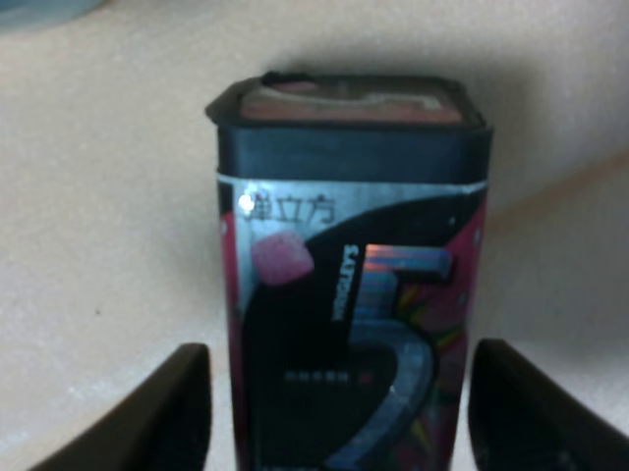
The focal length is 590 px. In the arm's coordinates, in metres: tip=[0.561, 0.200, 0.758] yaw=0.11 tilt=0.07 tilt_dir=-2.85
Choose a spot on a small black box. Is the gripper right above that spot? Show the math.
Small black box: pixel (349, 295)
Where the gripper would land: (336, 384)
Gap right in the image ≈ 0.002 m
Gap up in the image ≈ 0.029 m
Image right, in the arm's axes = (cos(yaw), sin(yaw)) = (cos(0.11), sin(0.11)) = (0.994, 0.110)
Image up, in the arm's axes = (-sin(yaw), cos(yaw)) = (-0.110, 0.994)
Move = gap right · image right + gap up · image up = 0.002 · (0.994, 0.110) + 0.029 · (-0.110, 0.994) = (-0.001, 0.029) m
Goal = tip + move = (0.561, 0.200) + (-0.001, 0.029) = (0.560, 0.229) m
Distance to move = √((-0.001)² + 0.029²) = 0.029 m
Lined up (within 0.02 m)? 0.029 ≥ 0.02, so no
